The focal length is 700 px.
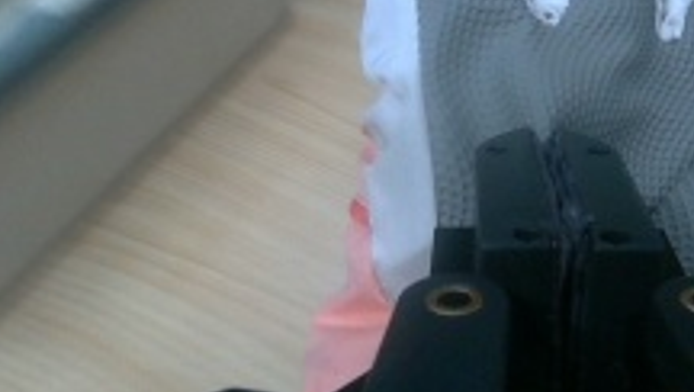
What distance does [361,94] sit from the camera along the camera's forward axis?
348 mm

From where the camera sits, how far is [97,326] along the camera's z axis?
0.304 metres

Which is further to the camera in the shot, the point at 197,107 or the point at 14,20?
the point at 14,20

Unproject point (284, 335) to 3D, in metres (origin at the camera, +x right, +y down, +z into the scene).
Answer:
(-0.022, 0.053, 0.278)

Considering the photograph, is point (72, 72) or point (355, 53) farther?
point (355, 53)

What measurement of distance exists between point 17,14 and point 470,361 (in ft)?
1.532

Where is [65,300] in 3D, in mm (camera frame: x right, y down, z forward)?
(-114, 43, 317)

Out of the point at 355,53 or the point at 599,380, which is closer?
the point at 599,380

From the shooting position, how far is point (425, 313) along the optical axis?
7.0 centimetres

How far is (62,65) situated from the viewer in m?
0.294

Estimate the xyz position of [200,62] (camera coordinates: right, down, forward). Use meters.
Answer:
(-0.069, -0.065, 0.354)

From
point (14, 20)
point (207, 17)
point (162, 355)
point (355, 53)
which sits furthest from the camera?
point (14, 20)

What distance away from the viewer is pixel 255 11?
36.9 centimetres

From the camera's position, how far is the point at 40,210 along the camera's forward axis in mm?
316

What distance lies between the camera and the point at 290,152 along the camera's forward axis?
0.336 metres

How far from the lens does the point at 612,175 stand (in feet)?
0.291

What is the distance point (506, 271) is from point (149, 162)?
11.81 inches

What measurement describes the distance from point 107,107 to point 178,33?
1.81 inches

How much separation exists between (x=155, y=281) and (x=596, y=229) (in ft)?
0.851

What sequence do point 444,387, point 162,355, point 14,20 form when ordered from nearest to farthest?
1. point 444,387
2. point 162,355
3. point 14,20

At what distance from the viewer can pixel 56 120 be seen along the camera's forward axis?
0.303m

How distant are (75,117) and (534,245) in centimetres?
27.1
